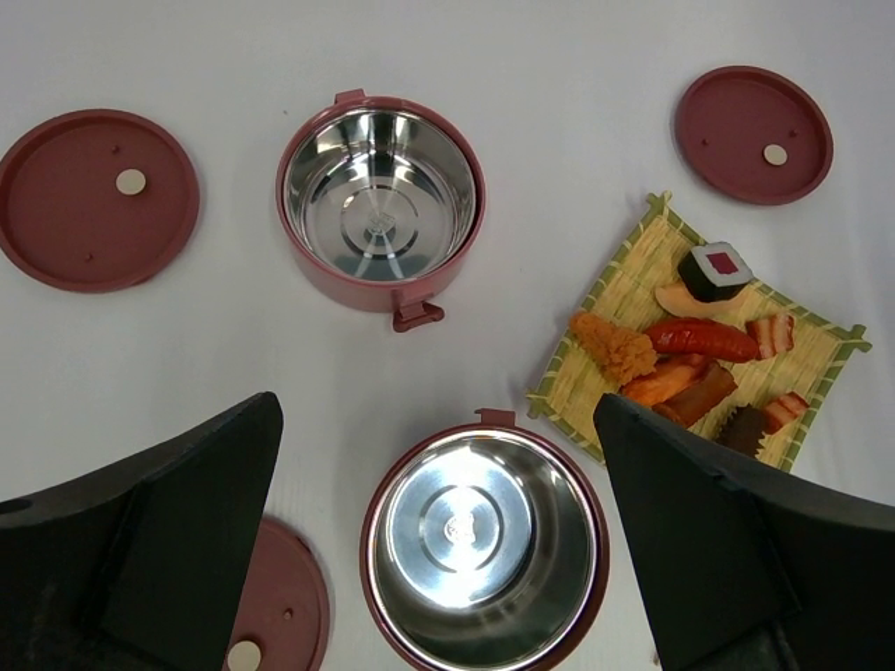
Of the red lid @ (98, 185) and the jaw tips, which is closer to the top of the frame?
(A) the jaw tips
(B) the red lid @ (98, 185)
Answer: B
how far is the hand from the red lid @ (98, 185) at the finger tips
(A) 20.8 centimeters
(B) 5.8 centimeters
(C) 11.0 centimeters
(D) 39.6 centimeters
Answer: D
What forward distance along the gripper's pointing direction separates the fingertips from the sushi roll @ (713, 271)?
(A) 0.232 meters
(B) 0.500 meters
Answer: A
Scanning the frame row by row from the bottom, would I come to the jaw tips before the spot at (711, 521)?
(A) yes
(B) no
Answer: B
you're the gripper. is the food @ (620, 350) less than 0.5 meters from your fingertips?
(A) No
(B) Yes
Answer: B
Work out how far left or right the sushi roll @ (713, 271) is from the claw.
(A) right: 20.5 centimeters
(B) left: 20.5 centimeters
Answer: A
